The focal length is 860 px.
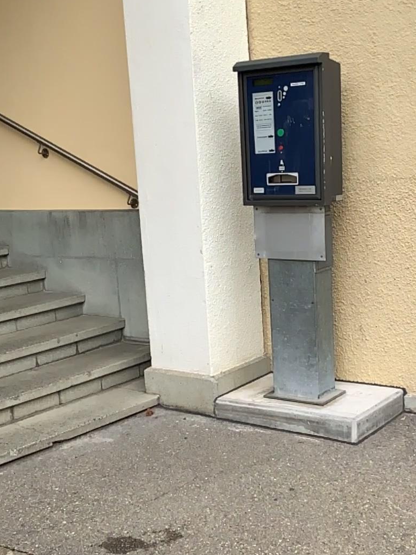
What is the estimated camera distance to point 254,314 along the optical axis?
479 centimetres

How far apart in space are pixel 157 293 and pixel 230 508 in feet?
4.79

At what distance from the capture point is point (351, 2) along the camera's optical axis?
4.22 meters

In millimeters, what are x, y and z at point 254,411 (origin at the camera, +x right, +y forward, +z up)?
(241, 4377, -688)

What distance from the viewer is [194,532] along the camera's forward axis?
3178mm

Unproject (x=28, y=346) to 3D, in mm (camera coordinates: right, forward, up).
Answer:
(-1016, 4872, -393)

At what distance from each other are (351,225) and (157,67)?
126cm

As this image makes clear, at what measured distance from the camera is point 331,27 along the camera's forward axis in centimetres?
430

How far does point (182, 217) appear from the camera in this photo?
4372 mm

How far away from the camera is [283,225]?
414cm

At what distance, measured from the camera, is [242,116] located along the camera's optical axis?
4.26 metres

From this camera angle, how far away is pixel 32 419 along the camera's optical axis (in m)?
4.22

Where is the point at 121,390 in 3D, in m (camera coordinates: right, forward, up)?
(-0.47, 4.65, -0.62)

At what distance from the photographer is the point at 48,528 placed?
3.27 m
